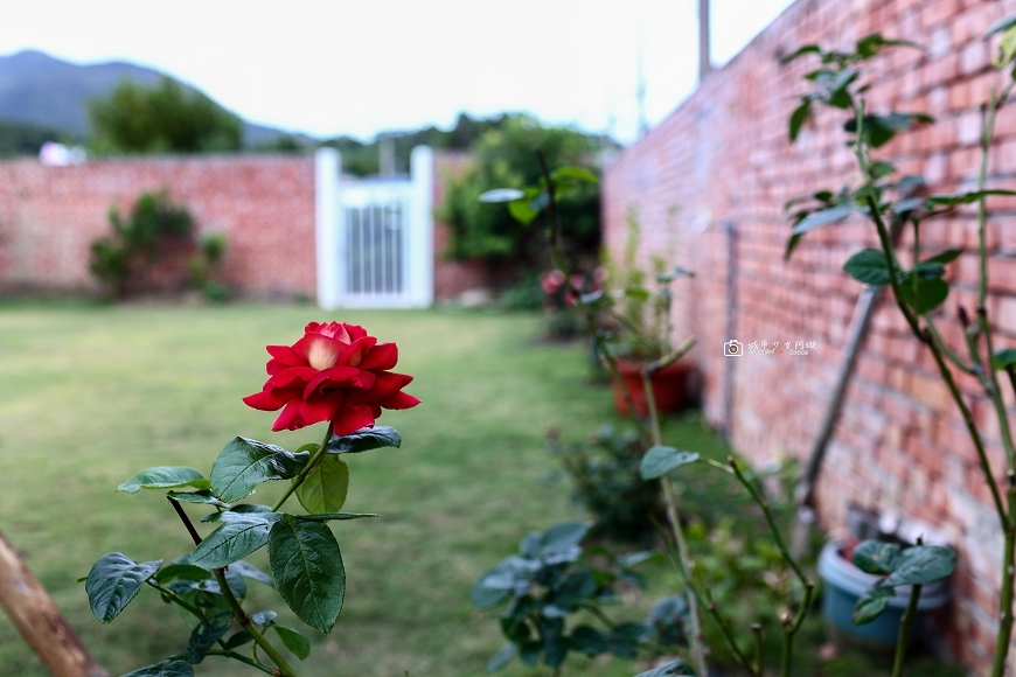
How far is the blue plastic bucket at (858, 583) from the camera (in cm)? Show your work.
Edges: (818, 555), (949, 599)
True size ~ 30.5 cm
Apparent size = sqrt((949 - 818)**2 + (599 - 555)**2) = 138 px
Focal length ~ 760 px
Depth = focal length * true size / apparent size = 760 * 30.5 / 138 = 168.0 cm
